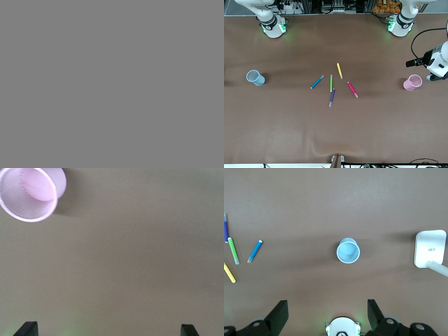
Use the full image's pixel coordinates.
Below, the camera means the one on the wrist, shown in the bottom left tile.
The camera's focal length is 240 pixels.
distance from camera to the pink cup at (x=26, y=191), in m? Looks like 0.455 meters.
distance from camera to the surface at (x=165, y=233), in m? Looks like 0.499 meters.
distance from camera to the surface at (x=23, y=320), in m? Looks like 0.611 meters.
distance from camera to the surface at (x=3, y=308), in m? Looks like 0.594 meters.
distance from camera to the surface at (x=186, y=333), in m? Looks like 0.136 meters.
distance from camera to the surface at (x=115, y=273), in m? Looks like 0.545 meters.
